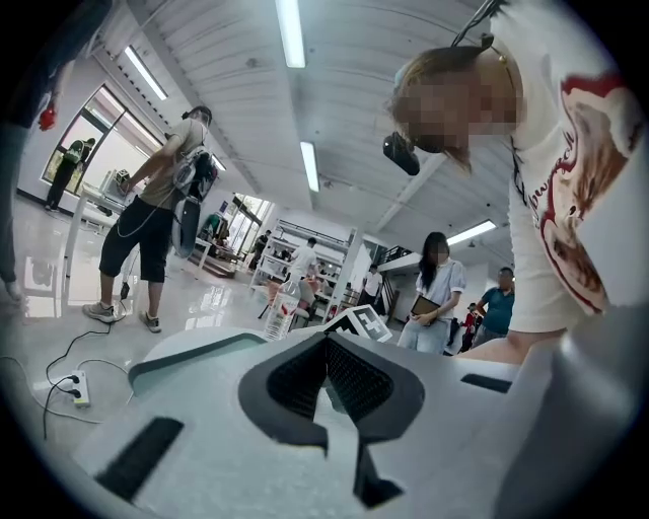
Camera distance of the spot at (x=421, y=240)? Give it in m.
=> 3.902 meters.
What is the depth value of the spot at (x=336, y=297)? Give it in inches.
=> 148.3 inches.
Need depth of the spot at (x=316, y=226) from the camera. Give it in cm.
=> 523.7 centimeters.
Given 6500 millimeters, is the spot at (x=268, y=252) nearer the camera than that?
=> Yes.
